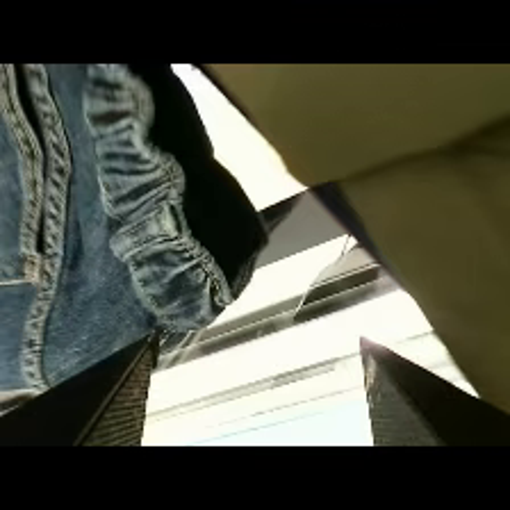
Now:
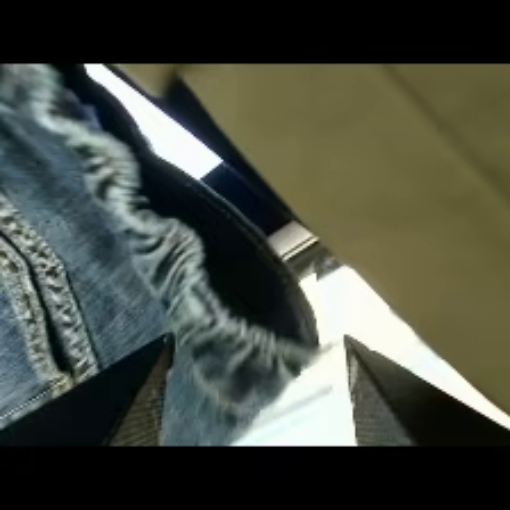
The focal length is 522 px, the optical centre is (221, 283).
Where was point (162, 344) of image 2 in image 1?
on the gripper
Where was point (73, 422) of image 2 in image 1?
on the gripper
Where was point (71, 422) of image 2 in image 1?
on the gripper
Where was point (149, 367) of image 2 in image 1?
on the gripper
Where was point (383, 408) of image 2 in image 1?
on the gripper
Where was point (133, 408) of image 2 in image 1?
on the gripper
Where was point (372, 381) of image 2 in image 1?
on the gripper
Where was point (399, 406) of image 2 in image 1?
on the gripper
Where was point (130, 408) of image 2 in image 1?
on the gripper
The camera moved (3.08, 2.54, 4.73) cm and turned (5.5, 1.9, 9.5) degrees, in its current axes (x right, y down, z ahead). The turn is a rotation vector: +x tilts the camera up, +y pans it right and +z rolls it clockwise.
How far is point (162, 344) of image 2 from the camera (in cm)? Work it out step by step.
Same point in image 1: it moves with the camera, so can't triangulate
Depth by eye ≈ 16.3 cm
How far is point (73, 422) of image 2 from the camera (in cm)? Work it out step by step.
Same point in image 1: it moves with the camera, so can't triangulate
Depth by eye ≈ 11.0 cm
